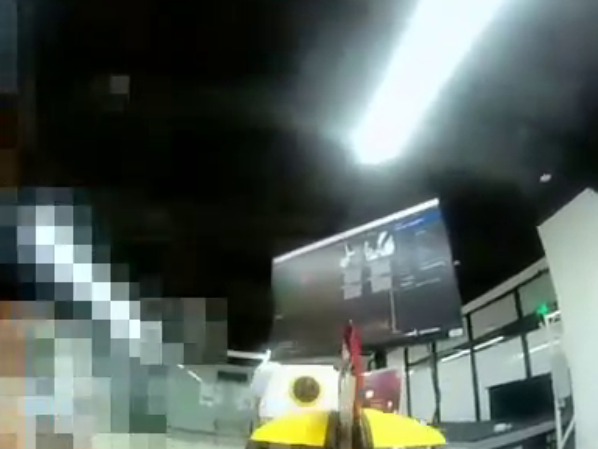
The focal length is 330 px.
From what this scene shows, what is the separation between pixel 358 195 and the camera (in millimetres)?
2688

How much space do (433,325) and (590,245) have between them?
2.457 meters

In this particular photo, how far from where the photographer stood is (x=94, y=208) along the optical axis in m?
3.008

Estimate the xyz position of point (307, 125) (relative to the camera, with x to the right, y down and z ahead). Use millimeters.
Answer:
(45, -681, 2201)

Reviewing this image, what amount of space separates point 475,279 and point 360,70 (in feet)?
9.987

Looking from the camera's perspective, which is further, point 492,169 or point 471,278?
point 471,278

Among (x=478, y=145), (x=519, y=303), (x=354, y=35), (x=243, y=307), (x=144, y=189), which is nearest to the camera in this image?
(x=354, y=35)

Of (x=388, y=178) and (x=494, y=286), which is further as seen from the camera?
(x=494, y=286)

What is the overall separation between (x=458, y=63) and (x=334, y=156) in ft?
3.654

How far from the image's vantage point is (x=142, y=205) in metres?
2.990

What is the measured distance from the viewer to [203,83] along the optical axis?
197.1cm

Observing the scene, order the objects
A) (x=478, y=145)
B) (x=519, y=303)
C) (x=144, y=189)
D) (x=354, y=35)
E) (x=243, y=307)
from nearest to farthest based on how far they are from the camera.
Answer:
(x=354, y=35) → (x=478, y=145) → (x=144, y=189) → (x=519, y=303) → (x=243, y=307)

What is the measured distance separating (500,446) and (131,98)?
360.6 cm

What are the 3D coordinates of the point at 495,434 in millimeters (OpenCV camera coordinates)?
(1388, 1517, 1713)

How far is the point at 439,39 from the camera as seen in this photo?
1.335 metres

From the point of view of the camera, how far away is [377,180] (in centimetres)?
252.2

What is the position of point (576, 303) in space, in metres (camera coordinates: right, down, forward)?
(2.274, 0.610, 1.946)

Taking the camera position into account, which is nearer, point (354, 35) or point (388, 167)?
point (354, 35)

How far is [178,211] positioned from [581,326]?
12.341 feet

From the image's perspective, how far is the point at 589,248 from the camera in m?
1.946

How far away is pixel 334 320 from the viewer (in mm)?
864

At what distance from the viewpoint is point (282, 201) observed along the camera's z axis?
9.319ft

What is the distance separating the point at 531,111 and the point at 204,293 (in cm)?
424.4
